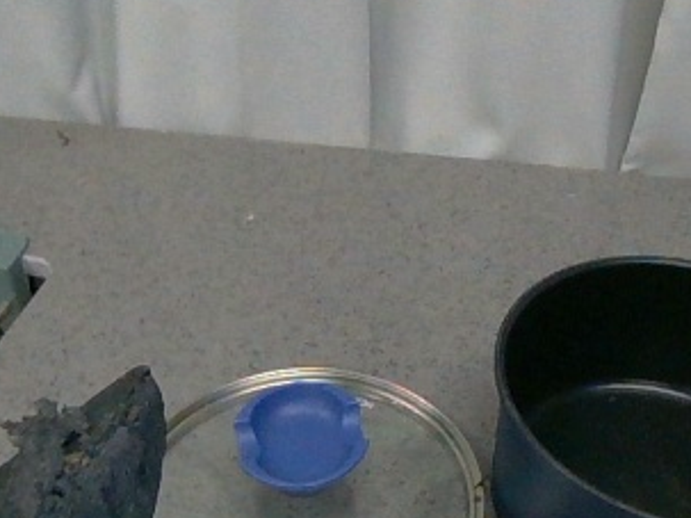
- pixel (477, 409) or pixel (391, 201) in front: pixel (477, 409)
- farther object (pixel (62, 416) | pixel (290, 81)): pixel (290, 81)
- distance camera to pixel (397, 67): 69.0 cm
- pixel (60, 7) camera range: 70.3 cm
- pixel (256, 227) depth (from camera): 63.2 cm
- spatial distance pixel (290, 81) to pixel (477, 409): 32.1 cm
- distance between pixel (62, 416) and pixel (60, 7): 67.1 cm
